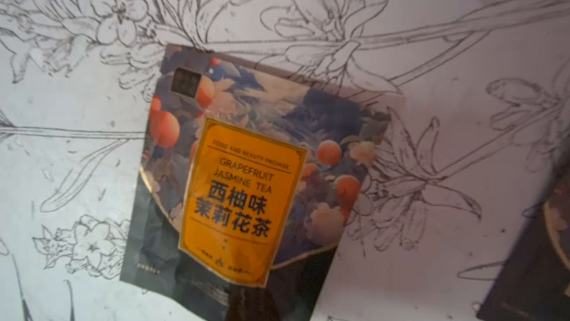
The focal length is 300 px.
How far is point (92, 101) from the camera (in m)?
0.113
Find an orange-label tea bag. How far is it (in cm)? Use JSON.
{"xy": [245, 170], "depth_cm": 10.4}
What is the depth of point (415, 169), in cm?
10.5
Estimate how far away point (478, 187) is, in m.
0.104
